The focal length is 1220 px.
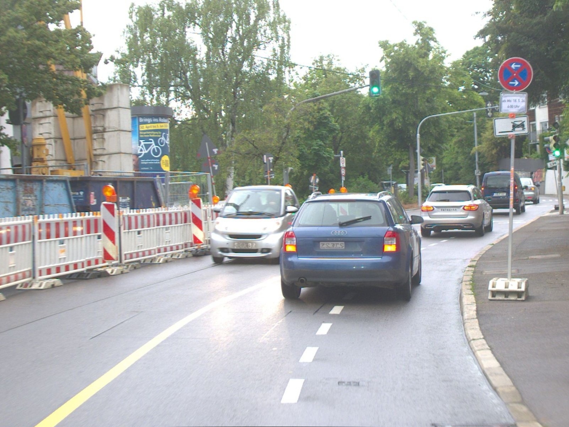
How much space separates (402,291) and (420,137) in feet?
209

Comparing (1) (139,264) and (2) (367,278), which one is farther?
(1) (139,264)

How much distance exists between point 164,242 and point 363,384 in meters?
15.4

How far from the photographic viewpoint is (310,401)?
8.77 meters

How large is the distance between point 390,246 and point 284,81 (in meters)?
44.2

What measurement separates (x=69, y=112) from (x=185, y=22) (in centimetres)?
2517

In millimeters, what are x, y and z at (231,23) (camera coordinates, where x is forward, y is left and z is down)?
(55407, 2423, -8603)

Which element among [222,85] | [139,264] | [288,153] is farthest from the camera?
[222,85]

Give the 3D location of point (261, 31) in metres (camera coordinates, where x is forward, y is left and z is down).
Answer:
(55.95, 1.07, -8.32)

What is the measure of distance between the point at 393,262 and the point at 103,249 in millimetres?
7692

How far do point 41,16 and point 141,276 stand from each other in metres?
9.25

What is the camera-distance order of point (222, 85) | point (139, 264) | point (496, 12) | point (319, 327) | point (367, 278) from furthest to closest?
point (222, 85) → point (496, 12) → point (139, 264) → point (367, 278) → point (319, 327)

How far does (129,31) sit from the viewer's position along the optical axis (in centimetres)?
5830

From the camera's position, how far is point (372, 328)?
44.0 feet

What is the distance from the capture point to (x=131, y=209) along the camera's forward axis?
24599mm

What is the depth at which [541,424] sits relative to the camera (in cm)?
789

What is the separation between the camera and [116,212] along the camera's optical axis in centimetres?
2142

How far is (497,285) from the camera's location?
16936 mm

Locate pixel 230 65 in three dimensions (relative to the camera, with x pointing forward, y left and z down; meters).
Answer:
(55.98, 2.49, -6.77)

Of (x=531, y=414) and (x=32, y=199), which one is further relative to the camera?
(x=32, y=199)

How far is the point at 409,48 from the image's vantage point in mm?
77195

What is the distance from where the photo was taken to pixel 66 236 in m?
19.2
